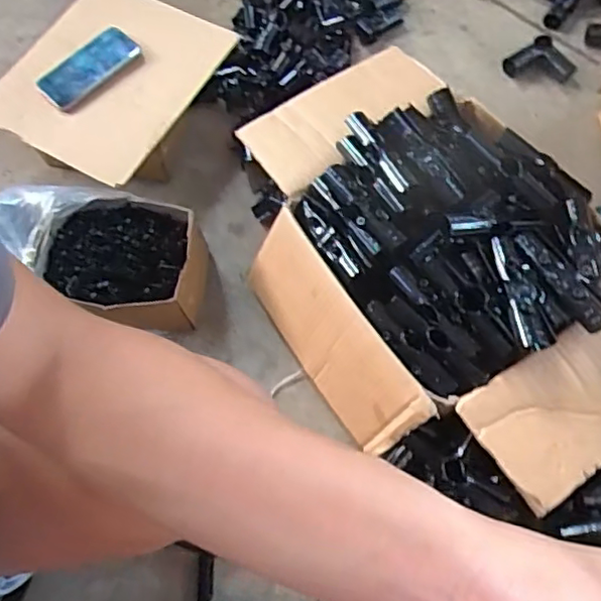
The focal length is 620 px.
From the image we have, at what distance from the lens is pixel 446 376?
668 mm

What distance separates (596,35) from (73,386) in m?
1.019

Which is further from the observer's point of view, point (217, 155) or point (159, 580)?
point (217, 155)

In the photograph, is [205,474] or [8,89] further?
[8,89]

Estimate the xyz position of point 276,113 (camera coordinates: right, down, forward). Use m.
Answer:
(-0.031, -0.247, 0.820)

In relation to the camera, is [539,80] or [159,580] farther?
[539,80]

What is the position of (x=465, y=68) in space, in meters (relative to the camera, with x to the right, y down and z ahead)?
(0.272, -0.384, 1.024)

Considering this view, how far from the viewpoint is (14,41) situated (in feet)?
3.499

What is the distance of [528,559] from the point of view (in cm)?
23.3

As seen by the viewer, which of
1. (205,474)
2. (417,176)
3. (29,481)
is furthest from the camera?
(417,176)

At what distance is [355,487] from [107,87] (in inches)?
30.96

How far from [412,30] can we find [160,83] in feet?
1.450

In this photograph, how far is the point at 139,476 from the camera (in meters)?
0.294

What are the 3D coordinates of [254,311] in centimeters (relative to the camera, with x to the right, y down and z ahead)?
(-6.1, 1.4, 83.0)

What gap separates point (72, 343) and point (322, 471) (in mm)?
140

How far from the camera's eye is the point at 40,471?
0.372 meters

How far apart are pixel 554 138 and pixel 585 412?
0.519 metres

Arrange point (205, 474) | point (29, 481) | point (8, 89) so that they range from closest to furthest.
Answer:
point (205, 474), point (29, 481), point (8, 89)

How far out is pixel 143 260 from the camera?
2.708 feet

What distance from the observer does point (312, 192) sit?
75.6 cm

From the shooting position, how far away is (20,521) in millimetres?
423

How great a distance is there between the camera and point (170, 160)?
964 mm

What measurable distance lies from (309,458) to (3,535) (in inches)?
11.56
